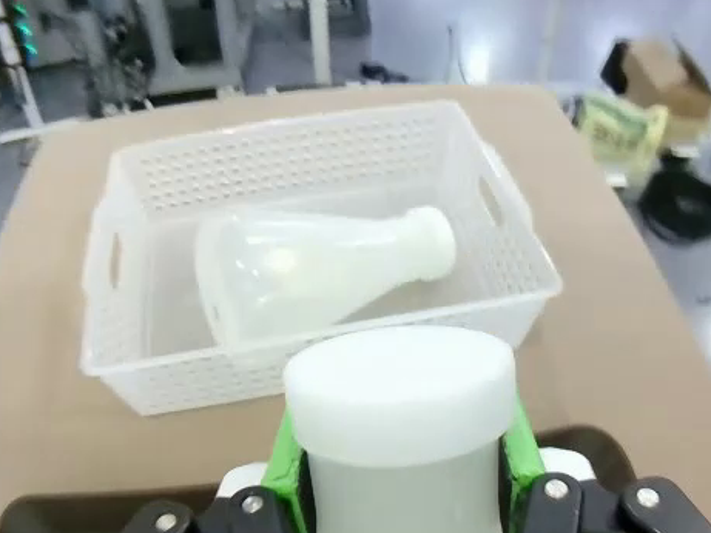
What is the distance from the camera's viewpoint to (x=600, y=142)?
5.115ft

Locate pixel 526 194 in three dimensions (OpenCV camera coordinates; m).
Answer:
(0.152, -0.065, 0.481)

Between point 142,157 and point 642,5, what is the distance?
360.3 centimetres

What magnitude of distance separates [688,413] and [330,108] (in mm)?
446

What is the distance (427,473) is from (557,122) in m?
0.532

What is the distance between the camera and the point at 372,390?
0.364 feet

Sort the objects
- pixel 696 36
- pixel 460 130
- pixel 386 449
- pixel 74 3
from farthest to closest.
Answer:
pixel 696 36
pixel 74 3
pixel 460 130
pixel 386 449

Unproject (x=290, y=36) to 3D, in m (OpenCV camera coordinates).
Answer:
(-0.328, -1.128, 2.577)

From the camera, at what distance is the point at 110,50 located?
2.102 meters

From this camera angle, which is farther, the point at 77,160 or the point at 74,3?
the point at 74,3

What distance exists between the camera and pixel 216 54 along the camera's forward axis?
2.226 metres

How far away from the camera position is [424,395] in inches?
4.25

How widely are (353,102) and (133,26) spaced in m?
2.086

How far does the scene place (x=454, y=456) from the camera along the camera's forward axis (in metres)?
0.110

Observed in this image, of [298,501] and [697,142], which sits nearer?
[298,501]

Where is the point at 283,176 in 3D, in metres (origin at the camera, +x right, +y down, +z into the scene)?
(-0.061, -0.076, 0.462)

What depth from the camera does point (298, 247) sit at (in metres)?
0.341

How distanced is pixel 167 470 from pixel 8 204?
6.642 ft

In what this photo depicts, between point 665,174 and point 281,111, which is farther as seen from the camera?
point 665,174

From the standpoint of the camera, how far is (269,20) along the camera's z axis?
8.880ft

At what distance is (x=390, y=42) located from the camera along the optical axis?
250.8cm

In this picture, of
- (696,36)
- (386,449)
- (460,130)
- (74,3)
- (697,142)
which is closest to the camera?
(386,449)

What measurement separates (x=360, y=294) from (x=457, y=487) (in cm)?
24.5
